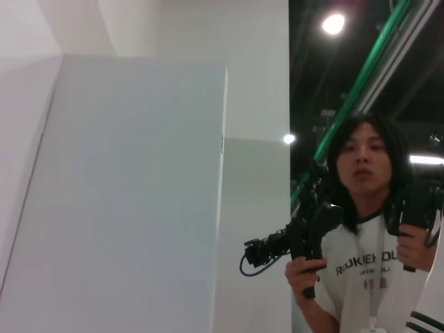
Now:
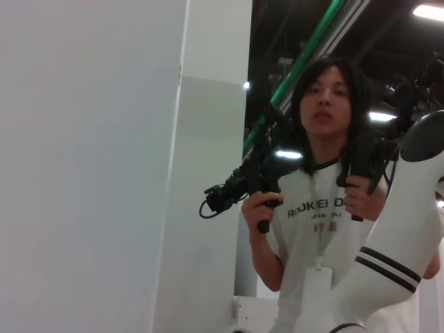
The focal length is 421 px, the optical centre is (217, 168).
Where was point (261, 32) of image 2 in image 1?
[301, 87]
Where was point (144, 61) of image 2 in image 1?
[186, 132]
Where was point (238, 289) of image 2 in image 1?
out of view
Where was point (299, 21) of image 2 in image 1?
[338, 75]
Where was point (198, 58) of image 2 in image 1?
[239, 120]
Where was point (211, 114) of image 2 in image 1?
[255, 171]
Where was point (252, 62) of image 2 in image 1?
[295, 117]
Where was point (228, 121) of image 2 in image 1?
[272, 177]
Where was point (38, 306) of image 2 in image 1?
out of view
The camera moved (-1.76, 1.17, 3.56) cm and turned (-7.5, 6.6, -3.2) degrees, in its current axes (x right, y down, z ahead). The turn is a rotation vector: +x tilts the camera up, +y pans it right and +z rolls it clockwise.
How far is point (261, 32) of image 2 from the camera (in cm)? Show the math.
In image 1: (301, 87)
Lens distortion: small
Without the rotation = (301, 87) rotated by (7.5, -6.6, 3.2) degrees = (259, 34)
Shift in x = 259 - 261 = -2 px, too small to triangulate
Depth ≈ 525.6 cm
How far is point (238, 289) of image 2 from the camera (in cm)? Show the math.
In image 1: out of view, so can't triangulate
Depth ≈ 239.9 cm
